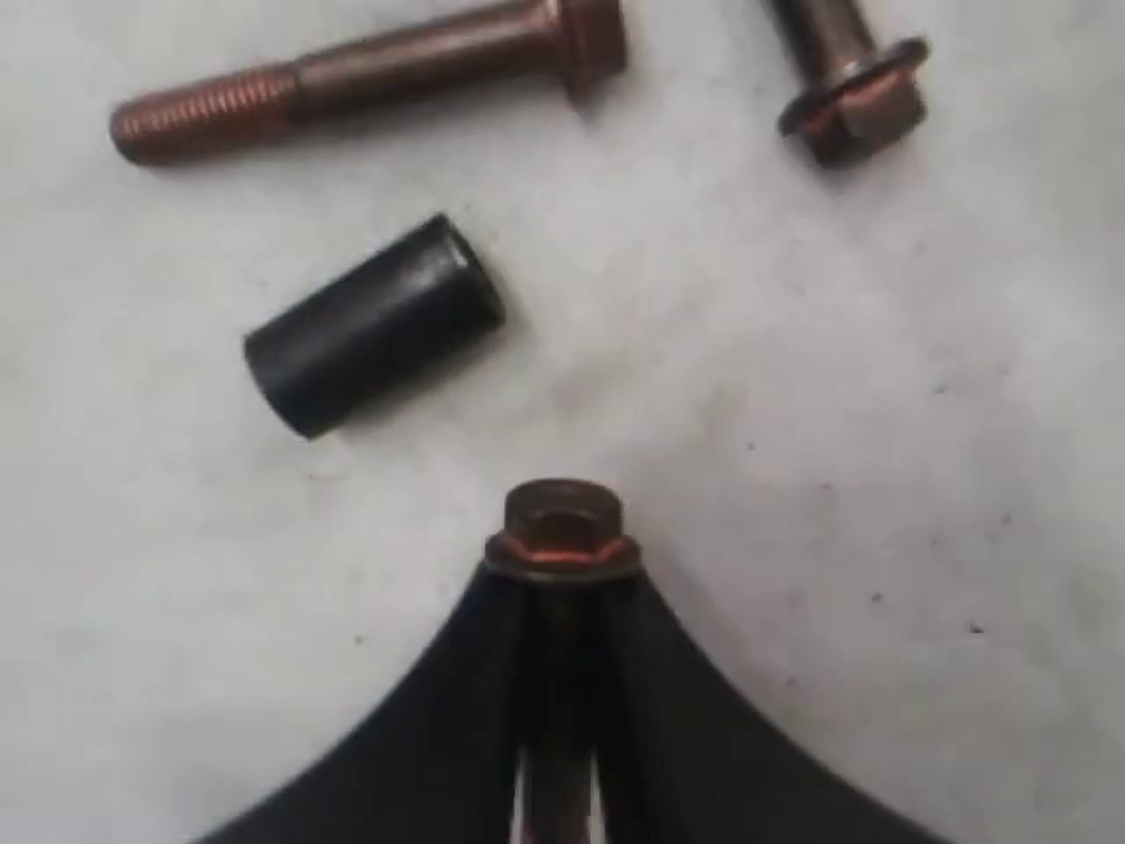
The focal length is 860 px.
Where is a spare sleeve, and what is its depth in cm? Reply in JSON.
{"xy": [373, 326], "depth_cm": 12.7}
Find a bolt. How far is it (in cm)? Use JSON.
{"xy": [565, 524], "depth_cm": 10.6}
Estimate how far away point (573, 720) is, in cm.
10.4
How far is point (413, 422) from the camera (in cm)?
14.2
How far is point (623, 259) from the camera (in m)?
0.138
